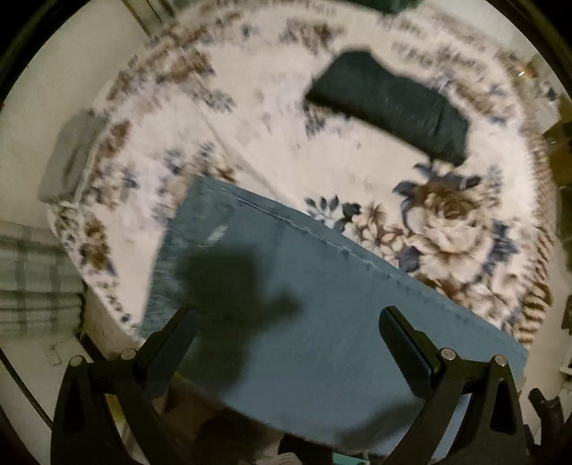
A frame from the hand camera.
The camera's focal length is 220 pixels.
**Which is closer to where the photo was taken from, the point at <170, 173> or the point at <399, 290>?**
The point at <399, 290>

**Quick check: how far is the point at <218, 332> from the point at <197, 89>?**
Around 46.6 cm

**How far is the point at <197, 89> from where the picture was taken?**
Around 34.8 cm

**Please tell me the depth of the point at <218, 332> as seen from the camera.**
Around 28.9 cm

